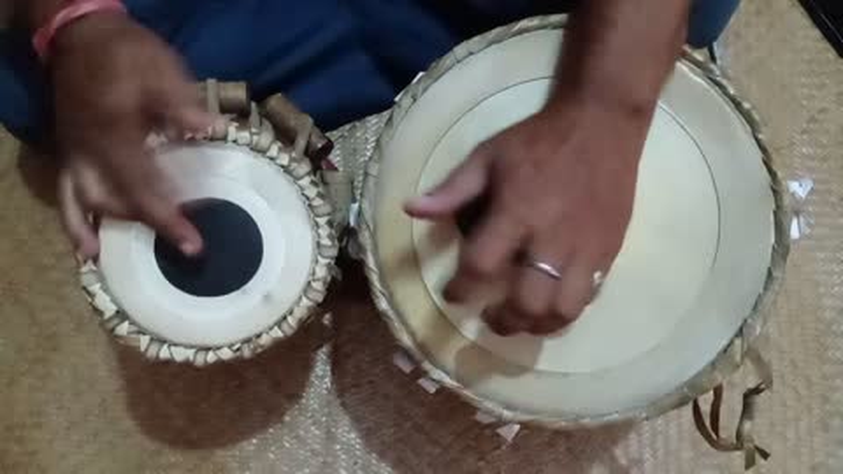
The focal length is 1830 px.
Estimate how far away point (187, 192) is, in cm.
105.4
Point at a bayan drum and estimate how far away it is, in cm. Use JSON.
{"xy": [647, 285], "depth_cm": 104.0}
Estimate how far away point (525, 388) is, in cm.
104.2
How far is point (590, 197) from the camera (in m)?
0.979
